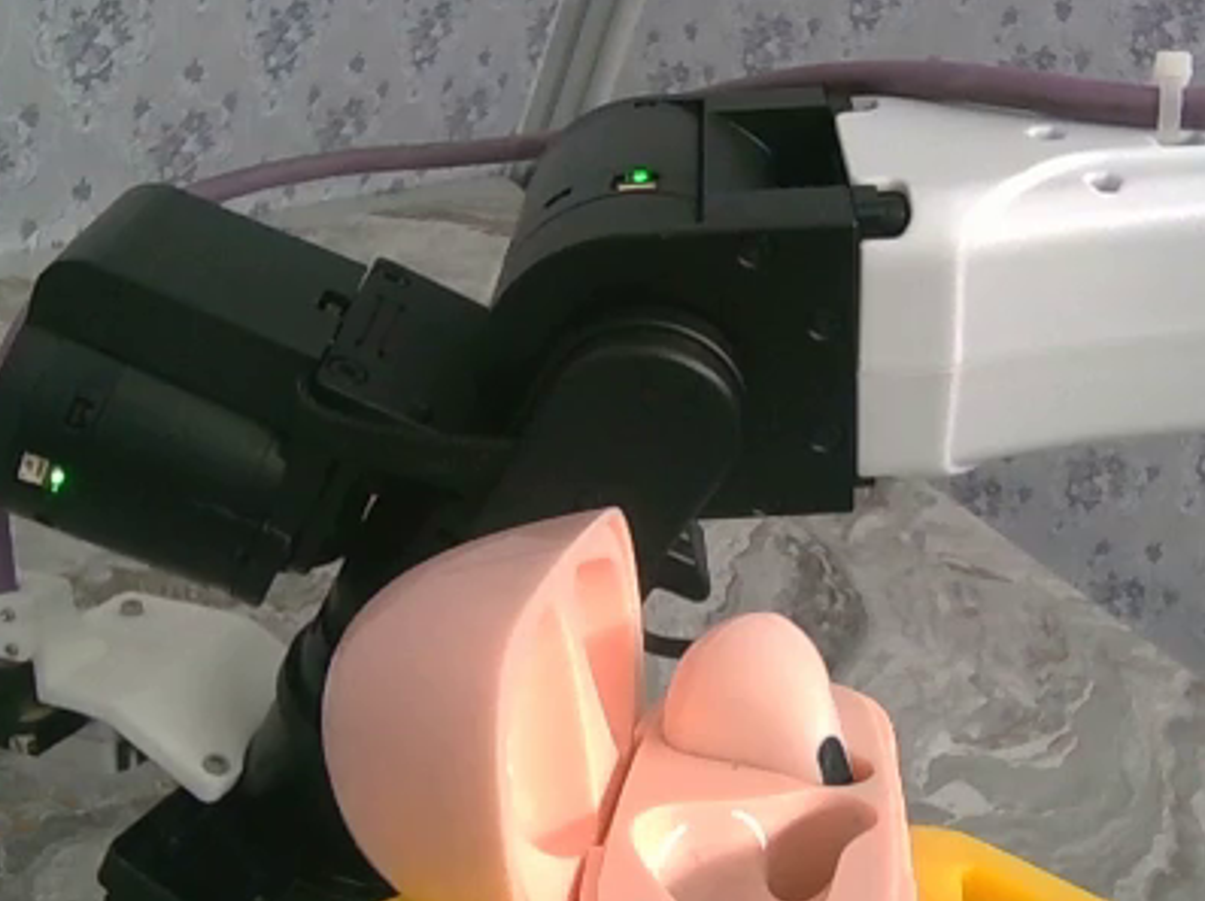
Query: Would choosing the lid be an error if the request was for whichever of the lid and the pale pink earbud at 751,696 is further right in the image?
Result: yes
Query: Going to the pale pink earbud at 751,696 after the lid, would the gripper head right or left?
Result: right
